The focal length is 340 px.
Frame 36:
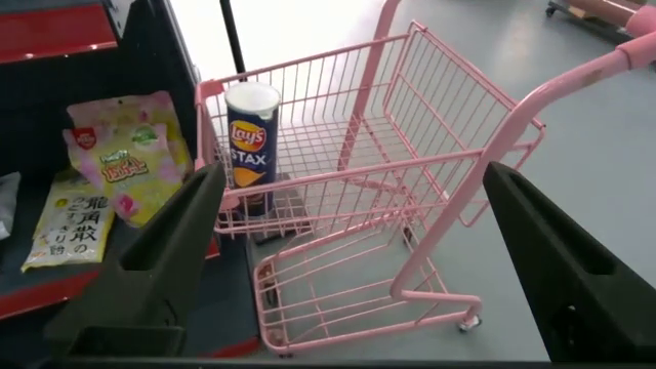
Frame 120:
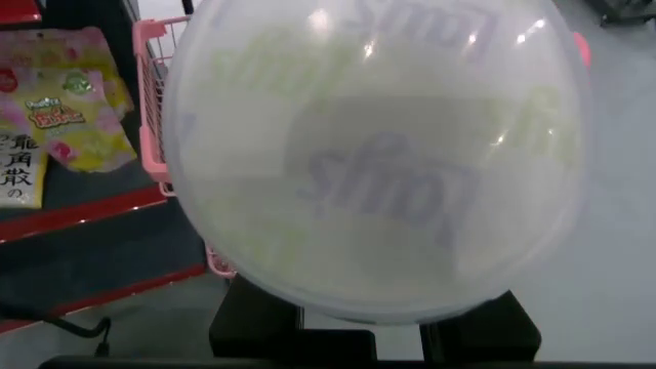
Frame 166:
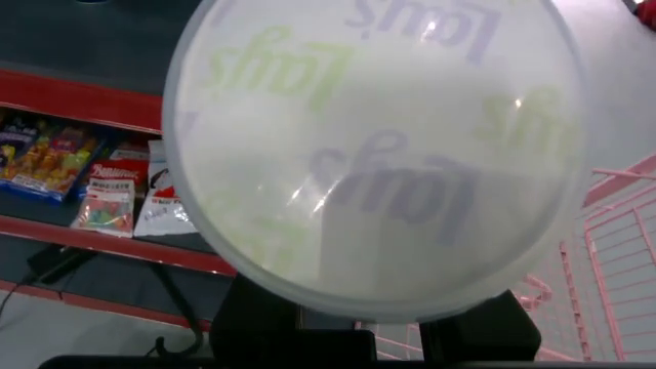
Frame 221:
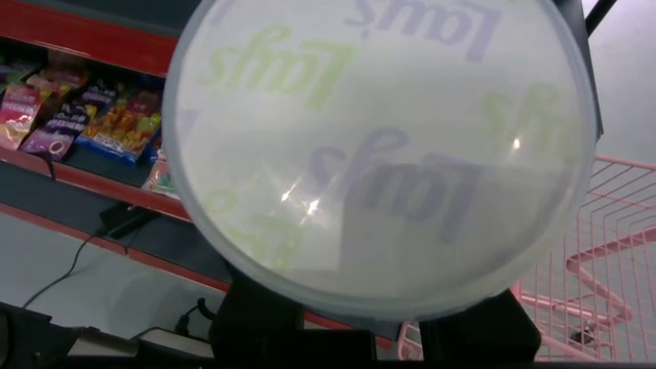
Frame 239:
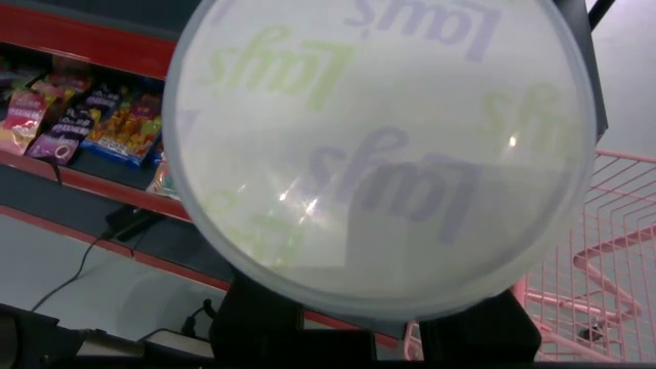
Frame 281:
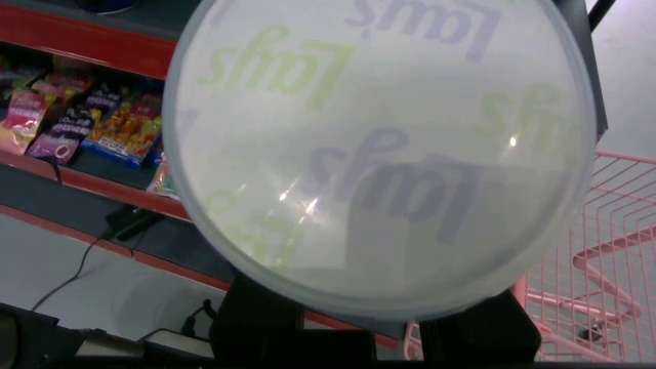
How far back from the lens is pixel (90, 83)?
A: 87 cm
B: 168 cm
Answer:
A
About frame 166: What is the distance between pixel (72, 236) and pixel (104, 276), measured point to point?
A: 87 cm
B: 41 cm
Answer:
B
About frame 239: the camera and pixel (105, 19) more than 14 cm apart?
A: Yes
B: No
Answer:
A
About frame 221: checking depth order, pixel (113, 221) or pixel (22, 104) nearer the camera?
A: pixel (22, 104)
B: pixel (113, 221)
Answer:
A
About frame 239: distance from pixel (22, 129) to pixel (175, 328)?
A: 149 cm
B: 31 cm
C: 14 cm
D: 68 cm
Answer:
D
